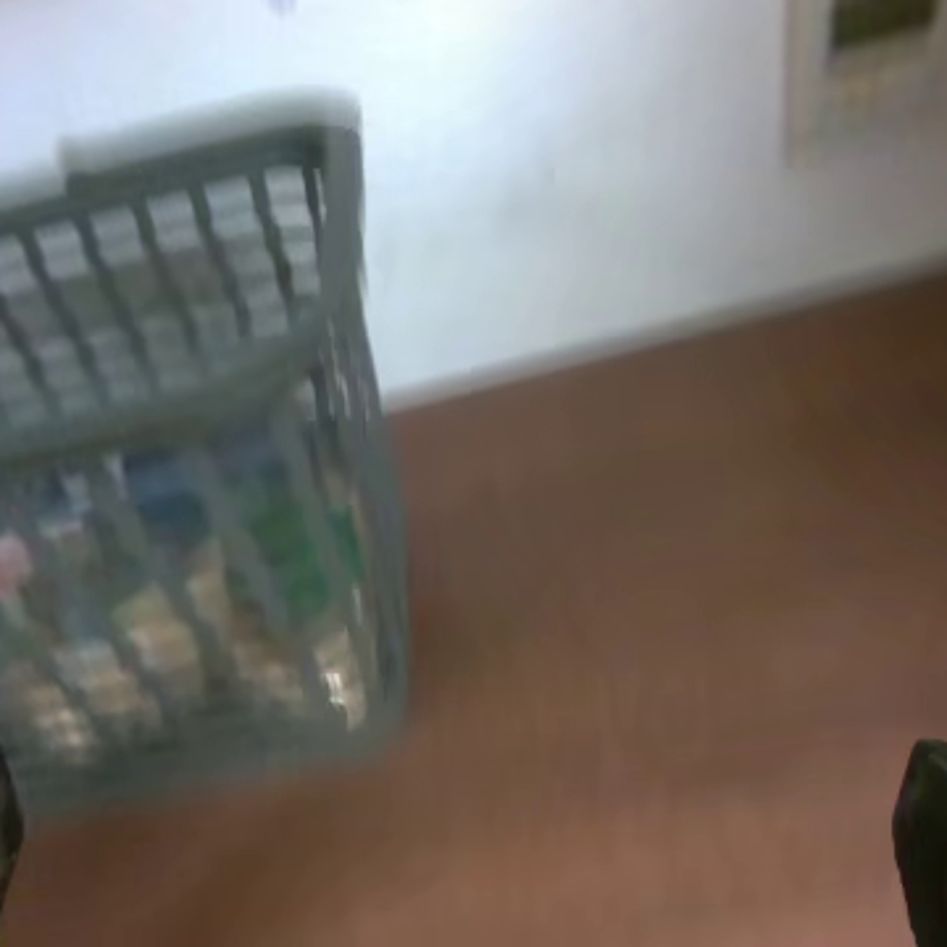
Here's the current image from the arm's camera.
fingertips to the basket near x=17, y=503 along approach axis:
22.5 cm.
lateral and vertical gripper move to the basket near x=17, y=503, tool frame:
17.6 cm to the left and 7.9 cm down.
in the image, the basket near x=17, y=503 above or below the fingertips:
Above.
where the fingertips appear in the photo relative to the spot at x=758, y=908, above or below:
Above.
